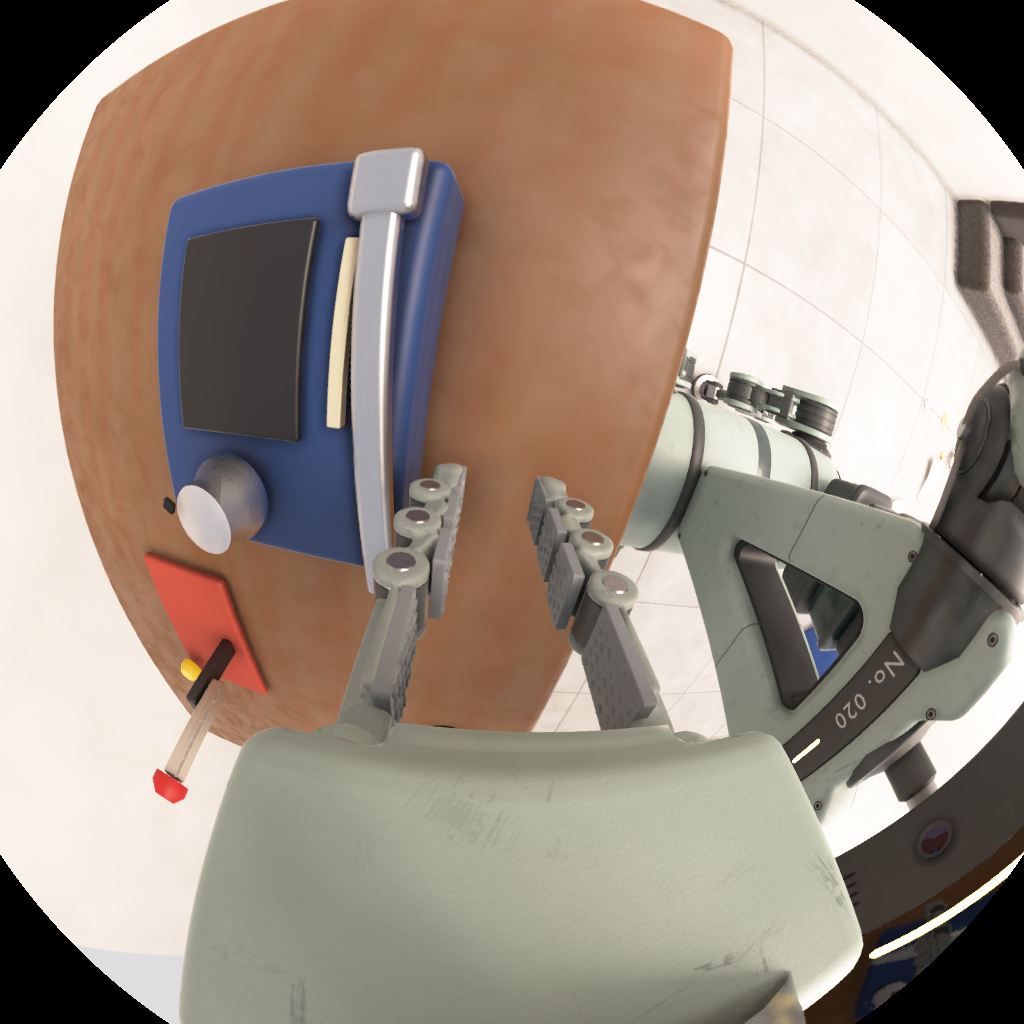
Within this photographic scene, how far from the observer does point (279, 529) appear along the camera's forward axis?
173 millimetres

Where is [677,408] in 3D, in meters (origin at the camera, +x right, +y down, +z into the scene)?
(0.224, -0.140, 0.456)

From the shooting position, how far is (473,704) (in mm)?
335

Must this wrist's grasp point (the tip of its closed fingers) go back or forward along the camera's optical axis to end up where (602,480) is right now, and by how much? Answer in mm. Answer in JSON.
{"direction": "forward", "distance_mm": 72}

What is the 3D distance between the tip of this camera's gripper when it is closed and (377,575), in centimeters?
7.1

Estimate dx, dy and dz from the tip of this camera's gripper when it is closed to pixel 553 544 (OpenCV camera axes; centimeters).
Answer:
(1.9, 1.0, -2.5)

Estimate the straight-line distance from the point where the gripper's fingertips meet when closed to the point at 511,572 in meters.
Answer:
0.11

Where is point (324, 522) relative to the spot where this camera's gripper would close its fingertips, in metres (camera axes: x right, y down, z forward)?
(-0.089, 0.005, 0.021)

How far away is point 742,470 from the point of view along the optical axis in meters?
0.46

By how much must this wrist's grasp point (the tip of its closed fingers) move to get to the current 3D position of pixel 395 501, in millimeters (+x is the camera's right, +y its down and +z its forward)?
(-49, -6, 19)

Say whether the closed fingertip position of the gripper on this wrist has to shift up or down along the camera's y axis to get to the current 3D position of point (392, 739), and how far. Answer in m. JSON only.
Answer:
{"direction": "down", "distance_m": 0.030}

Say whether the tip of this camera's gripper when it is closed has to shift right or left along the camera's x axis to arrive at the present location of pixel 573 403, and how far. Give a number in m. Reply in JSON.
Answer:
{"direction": "right", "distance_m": 0.040}

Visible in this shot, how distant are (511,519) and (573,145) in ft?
0.75

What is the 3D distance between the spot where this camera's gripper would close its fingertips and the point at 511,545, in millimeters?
96

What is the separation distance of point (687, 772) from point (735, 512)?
0.40m

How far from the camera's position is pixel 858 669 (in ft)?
0.55

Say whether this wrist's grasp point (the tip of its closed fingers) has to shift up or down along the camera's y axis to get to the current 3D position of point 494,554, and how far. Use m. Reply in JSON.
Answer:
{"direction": "down", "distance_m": 0.028}

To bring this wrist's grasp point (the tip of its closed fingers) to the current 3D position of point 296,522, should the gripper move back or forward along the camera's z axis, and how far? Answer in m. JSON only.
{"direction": "forward", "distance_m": 0.021}

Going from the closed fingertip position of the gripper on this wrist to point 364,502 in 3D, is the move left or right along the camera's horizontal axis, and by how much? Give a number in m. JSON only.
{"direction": "left", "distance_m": 0.058}

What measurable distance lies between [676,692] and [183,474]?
2.04m
